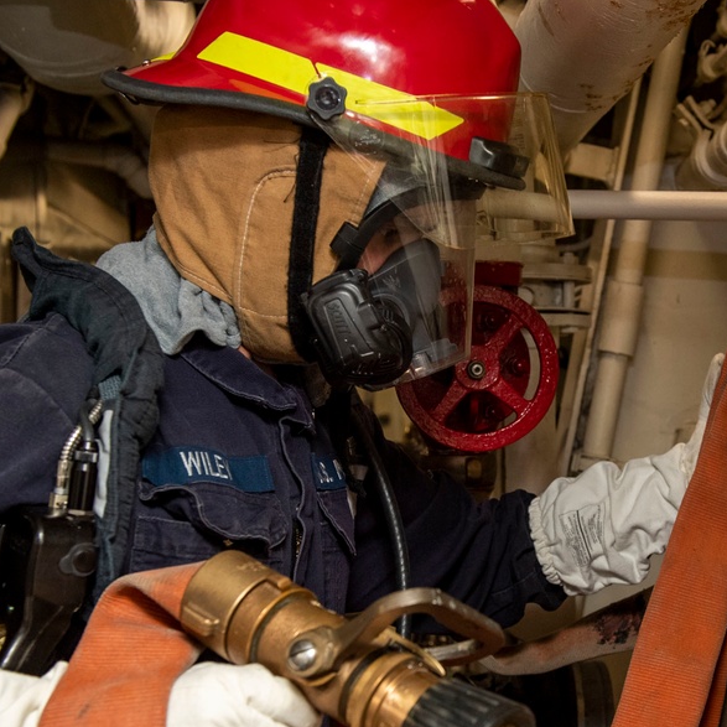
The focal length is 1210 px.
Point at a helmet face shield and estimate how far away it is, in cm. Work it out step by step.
Location: (461, 161)
Opposite edges: (307, 102), (567, 203)
Span in the image = √((567 - 307)² + (203 - 102)²) = 279 px
Real span ≈ 24.3 cm
Distance from the camera = focal length × real span / span in the image = 1210 × 24.3 / 279 = 105.4 cm
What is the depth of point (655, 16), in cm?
104.5
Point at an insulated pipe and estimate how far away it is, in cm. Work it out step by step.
Location: (631, 260)
Opposite edges: (593, 457), (675, 37)
Span in the image = √((675 - 593)² + (457 - 37)²) = 428 px
Real span ≈ 57.6 cm
Distance from the camera = focal length × real span / span in the image = 1210 × 57.6 / 428 = 162.8 cm
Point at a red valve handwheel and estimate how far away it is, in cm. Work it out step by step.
Location: (489, 379)
Opposite edges: (440, 442), (539, 316)
Span in the image = √((539 - 440)² + (442 - 316)²) = 160 px
Real span ≈ 18.8 cm
Distance from the camera = focal length × real span / span in the image = 1210 × 18.8 / 160 = 142.2 cm
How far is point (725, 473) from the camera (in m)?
1.014
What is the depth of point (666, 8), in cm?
103.3
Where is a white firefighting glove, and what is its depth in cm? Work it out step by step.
Location: (616, 513)
Opposite edges: (546, 577), (722, 364)
Span in the image = √((722 - 546)² + (577 - 364)²) = 276 px
Real span ≈ 27.3 cm
Distance from the camera = focal length × real span / span in the image = 1210 × 27.3 / 276 = 119.7 cm
